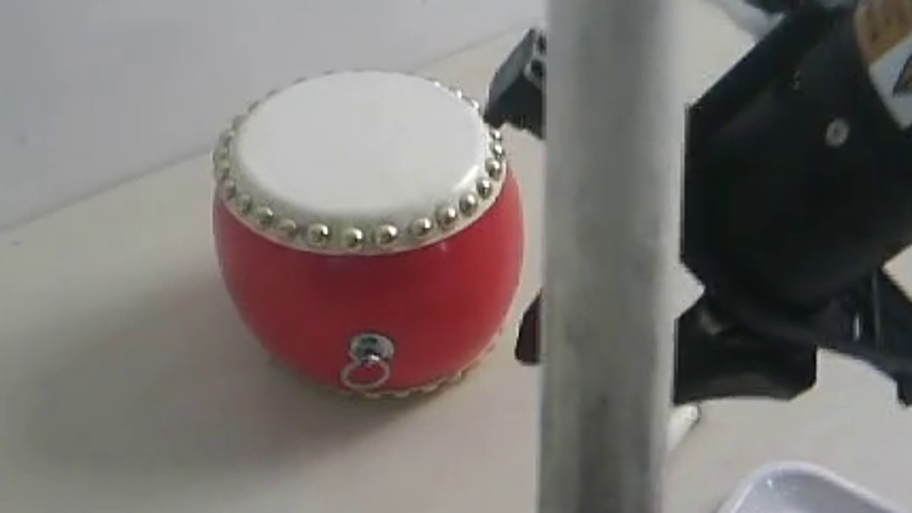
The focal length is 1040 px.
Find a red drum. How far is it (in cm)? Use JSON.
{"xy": [366, 207], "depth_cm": 42.2}
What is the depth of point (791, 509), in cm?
46.1
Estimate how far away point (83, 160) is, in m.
0.55
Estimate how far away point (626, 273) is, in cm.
9.5
